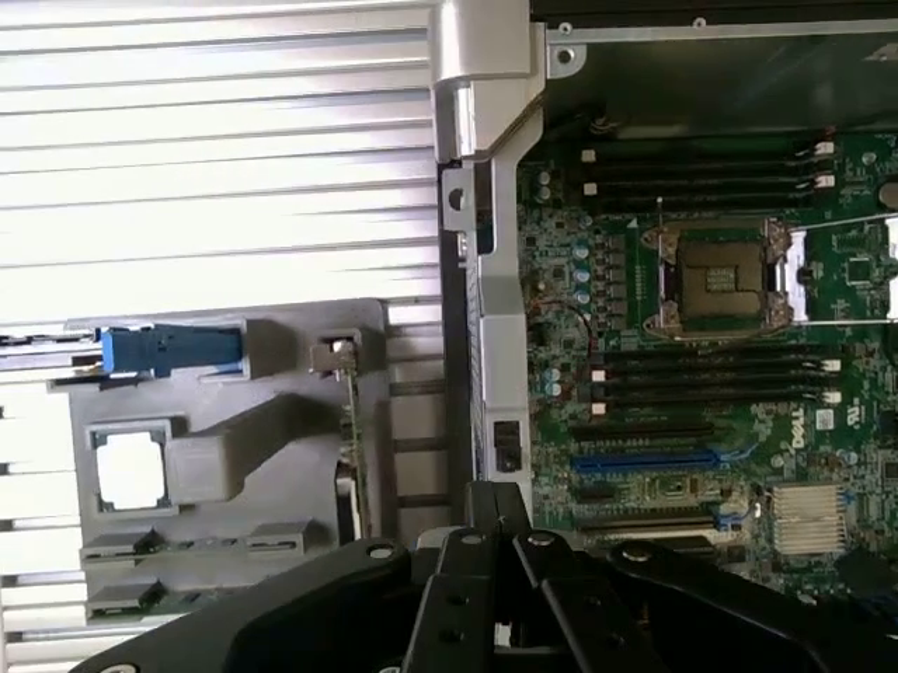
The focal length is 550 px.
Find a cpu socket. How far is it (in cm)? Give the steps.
Pixel: (721, 269)
Edges: (658, 281), (783, 277)
Apparent size = √((783 − 658)² + (281 − 277)²) = 125 px
Actual size ≈ 8.0 cm
Depth = focal length × actual size ÷ apparent size = 550 × 8.0 ÷ 125 = 35.2 cm
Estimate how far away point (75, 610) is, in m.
0.38
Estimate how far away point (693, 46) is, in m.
0.21
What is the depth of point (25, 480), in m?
0.38
